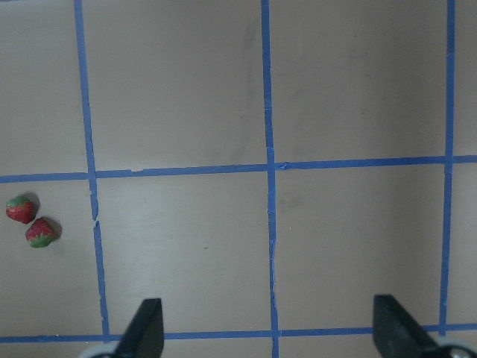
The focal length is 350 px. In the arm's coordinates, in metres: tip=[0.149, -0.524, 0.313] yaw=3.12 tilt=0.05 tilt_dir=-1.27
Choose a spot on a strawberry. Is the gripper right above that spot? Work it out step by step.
Strawberry: at (19, 210)
Spot straight below the gripper: (255, 210)
Error right in the image ≈ -0.310 m
Error up in the image ≈ 0.008 m
Image right, in the arm's axes = (cos(yaw), sin(yaw)) = (cos(3.12), sin(3.12)) = (-1.000, 0.022)
Image up, in the arm's axes = (-sin(yaw), cos(yaw)) = (-0.022, -1.000)
Move = error right × image right + error up × image up = -0.310 × (-1.000, 0.022) + 0.008 × (-0.022, -1.000) = (0.310, -0.015) m
Target = tip + move = (0.149, -0.524) + (0.310, -0.015) = (0.459, -0.539) m
Distance to move = √(0.310² + (-0.015)²) = 0.310 m
Lined up (within 0.02 m)? 0.310 ≥ 0.02, so no
